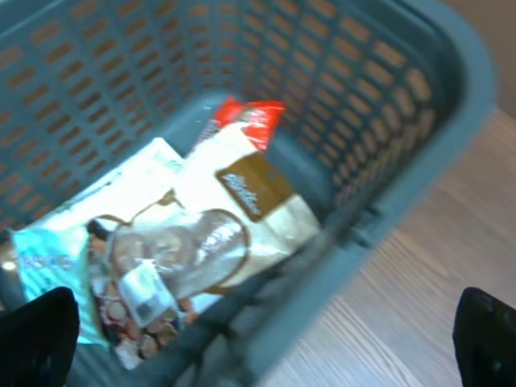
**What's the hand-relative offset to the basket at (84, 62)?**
Left by 0.15 m, up by 0.01 m, forward by 0.28 m

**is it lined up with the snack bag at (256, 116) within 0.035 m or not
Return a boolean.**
False

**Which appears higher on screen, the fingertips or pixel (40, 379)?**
The fingertips

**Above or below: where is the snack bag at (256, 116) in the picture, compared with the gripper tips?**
Above

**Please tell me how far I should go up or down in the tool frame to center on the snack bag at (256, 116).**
Down by 0.07 m

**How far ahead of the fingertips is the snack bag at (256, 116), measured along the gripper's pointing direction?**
About 0.37 m

